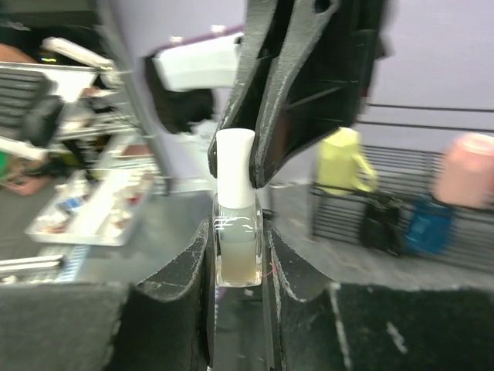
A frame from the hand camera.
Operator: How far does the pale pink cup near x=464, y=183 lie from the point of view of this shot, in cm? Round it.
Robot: Close to 49 centimetres.
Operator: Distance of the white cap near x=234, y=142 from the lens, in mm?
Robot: Roughly 118 millimetres from the viewpoint.
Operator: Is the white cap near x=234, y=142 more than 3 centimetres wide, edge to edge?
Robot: No.
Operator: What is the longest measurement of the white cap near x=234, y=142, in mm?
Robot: Approximately 32 millimetres.
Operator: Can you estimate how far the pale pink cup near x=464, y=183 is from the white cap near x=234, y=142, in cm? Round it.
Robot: I'd say 52 centimetres.
